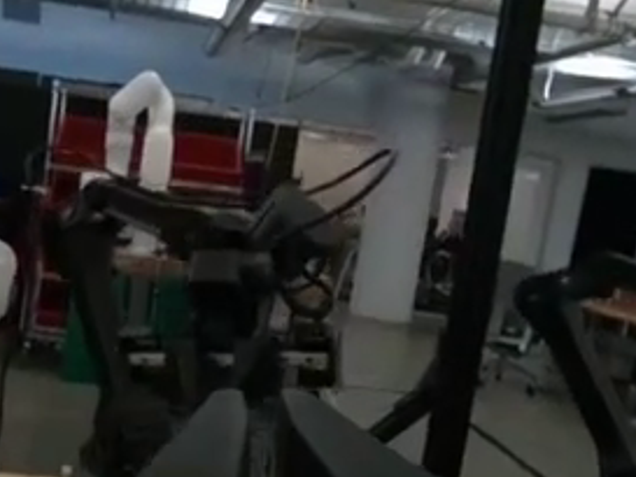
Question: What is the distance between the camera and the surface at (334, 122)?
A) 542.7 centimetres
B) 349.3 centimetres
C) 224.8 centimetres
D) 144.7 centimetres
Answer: A

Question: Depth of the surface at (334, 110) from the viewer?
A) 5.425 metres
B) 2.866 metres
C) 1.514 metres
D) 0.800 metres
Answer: A

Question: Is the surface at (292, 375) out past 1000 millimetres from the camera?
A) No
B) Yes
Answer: A

